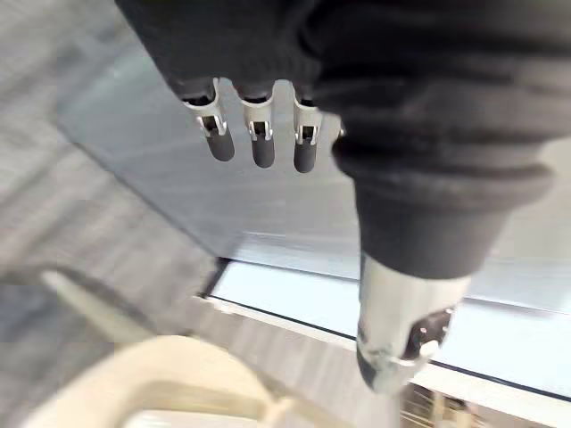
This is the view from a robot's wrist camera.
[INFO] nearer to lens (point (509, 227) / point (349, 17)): point (349, 17)
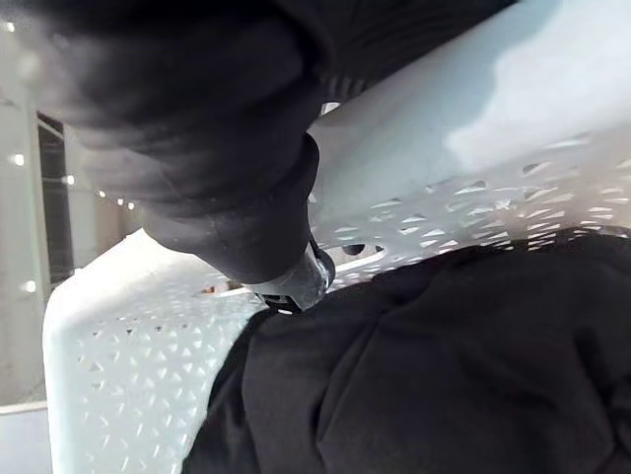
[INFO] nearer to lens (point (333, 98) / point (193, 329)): point (333, 98)
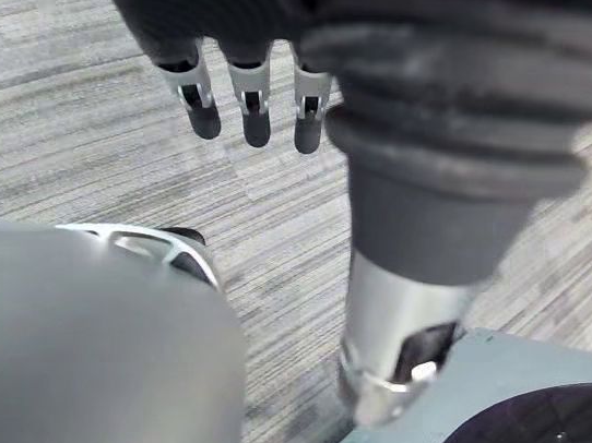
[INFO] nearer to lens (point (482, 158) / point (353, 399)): point (482, 158)
